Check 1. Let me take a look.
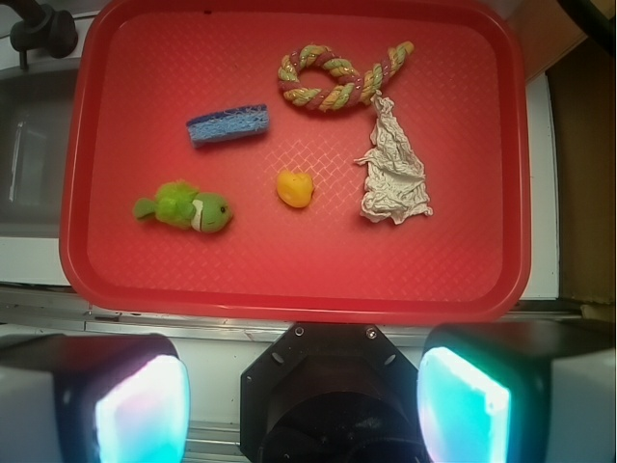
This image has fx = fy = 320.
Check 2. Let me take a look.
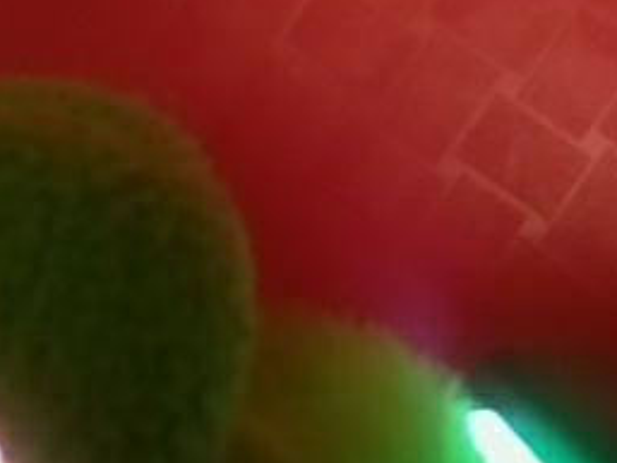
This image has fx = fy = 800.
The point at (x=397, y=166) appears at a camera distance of 0.067 metres.
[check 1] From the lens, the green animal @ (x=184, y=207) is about 0.248 metres away.
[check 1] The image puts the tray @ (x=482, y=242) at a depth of 0.281 metres.
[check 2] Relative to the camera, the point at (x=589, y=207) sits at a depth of 0.068 metres.
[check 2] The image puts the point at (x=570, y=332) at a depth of 0.069 metres.
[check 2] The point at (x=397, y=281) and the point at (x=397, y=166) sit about 0.010 metres from each other.
